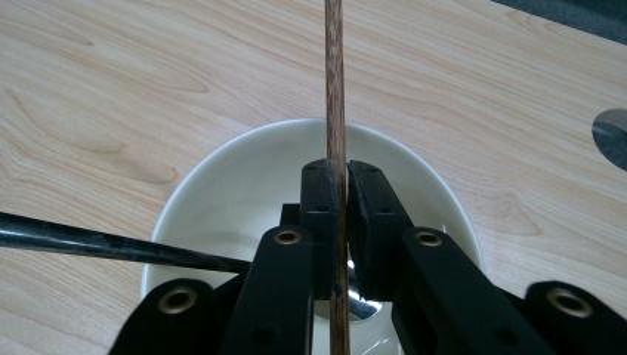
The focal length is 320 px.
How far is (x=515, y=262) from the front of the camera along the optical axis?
0.184 meters

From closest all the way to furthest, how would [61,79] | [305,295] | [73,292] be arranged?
[305,295]
[73,292]
[61,79]

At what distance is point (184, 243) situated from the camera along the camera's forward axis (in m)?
0.127

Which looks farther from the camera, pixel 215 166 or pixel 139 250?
pixel 215 166

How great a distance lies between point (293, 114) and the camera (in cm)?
21.8

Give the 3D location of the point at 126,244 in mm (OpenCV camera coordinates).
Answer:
(-62, 23, 107)

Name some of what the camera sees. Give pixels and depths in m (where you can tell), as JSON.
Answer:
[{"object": "white bowl", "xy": [237, 178], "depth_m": 0.145}, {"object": "black spoon handle", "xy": [89, 240], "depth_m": 0.102}, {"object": "round grey hole cover", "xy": [612, 133], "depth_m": 0.228}, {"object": "thin brown chopstick", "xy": [334, 73]}]

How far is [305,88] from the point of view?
0.226 metres

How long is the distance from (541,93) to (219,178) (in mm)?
231

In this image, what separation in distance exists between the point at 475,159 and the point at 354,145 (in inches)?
4.43

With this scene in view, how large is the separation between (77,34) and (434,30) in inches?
10.65

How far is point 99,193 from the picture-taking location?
0.194 metres

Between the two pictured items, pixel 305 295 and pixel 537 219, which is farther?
pixel 537 219

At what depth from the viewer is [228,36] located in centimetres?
24.2

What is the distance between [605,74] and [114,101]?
13.89 inches

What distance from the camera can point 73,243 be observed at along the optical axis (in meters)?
0.099

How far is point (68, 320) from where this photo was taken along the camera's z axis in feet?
0.553

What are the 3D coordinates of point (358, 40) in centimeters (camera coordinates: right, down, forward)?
(3.4, -10.3, 24.2)
